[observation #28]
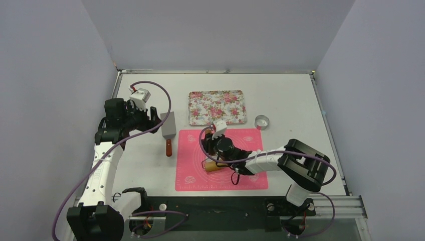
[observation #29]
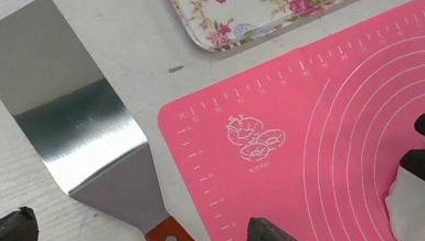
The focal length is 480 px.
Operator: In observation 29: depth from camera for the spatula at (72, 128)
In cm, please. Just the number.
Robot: 33.3
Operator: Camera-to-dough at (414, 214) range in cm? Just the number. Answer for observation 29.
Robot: 38.0
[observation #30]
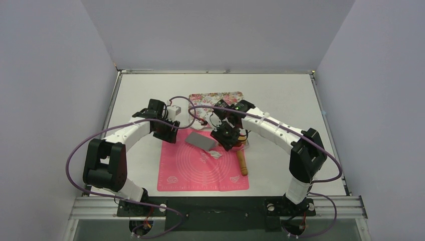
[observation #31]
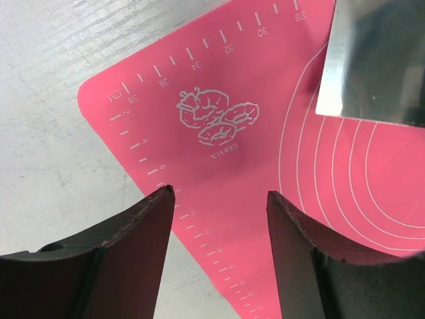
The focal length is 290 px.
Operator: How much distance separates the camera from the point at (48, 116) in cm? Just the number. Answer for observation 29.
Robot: 33.0
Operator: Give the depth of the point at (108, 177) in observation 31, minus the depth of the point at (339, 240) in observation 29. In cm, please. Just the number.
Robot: -19.2
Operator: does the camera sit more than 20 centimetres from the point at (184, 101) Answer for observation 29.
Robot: Yes
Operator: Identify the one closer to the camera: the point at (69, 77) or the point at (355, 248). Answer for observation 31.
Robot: point at (355, 248)
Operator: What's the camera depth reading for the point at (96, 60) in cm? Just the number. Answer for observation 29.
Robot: 34.9
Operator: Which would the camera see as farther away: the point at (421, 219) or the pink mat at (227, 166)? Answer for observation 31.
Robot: point at (421, 219)
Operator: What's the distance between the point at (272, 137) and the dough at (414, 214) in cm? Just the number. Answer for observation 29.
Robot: 12.5
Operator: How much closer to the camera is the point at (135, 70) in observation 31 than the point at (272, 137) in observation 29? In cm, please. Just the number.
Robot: 22.2
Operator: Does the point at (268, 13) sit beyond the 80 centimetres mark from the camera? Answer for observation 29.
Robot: No
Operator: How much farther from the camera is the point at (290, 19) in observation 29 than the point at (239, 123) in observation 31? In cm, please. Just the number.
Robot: 21.9
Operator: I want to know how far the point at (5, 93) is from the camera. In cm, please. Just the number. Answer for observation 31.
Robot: 15.1
